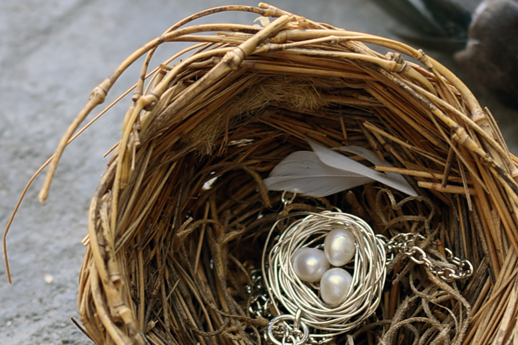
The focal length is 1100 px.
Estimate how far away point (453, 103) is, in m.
0.20
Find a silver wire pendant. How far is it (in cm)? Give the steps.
Position in the image: (322, 276)
Opposite edges: (279, 344), (359, 217)
Apparent size = sqrt((359 - 279)**2 + (344 - 217)**2) = 150 px
Actual size ~ 3.1 cm
Depth = focal length * actual size / apparent size = 1100 * 3.1 / 150 = 22.7 cm
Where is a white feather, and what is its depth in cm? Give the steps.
Position in the image: (331, 173)
Opposite edges: (271, 171), (403, 177)
Apparent size = sqrt((403 - 271)**2 + (177 - 171)**2) = 132 px
Actual size ~ 2.7 cm
Depth = focal length * actual size / apparent size = 1100 * 2.7 / 132 = 22.5 cm
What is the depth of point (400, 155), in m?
0.22
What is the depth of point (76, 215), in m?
0.26
